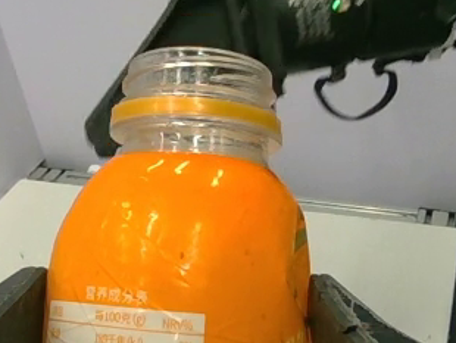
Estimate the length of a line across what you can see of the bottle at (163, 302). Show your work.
True span ~ 5.2 cm
Edges: (47, 302), (306, 302)
Span in the image = 306 - 47 = 259 px
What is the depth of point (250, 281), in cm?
11.9
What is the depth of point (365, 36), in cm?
32.8
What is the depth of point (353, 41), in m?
0.33
